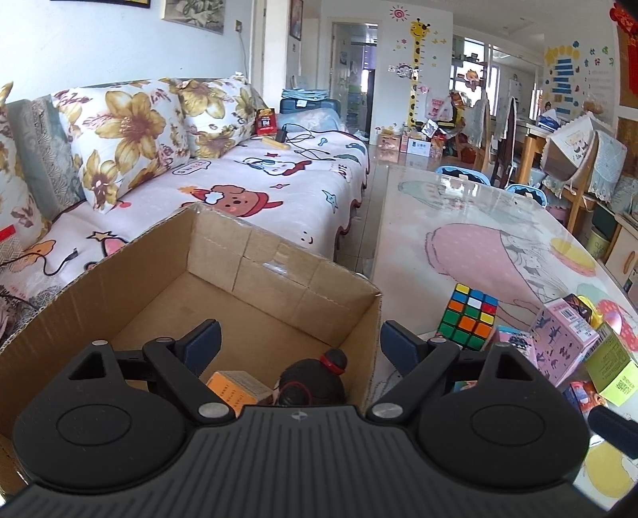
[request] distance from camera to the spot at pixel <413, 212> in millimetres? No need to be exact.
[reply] about 540mm
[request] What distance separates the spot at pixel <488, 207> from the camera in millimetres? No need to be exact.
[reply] about 621mm
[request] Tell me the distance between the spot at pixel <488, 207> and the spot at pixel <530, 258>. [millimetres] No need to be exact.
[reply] about 250mm
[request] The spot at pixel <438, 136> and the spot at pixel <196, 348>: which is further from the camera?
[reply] the spot at pixel <438, 136>
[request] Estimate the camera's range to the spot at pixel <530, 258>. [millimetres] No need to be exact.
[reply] about 409mm
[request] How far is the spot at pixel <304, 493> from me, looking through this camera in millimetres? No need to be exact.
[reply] about 38mm
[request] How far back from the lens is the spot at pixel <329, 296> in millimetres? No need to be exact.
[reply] about 246mm
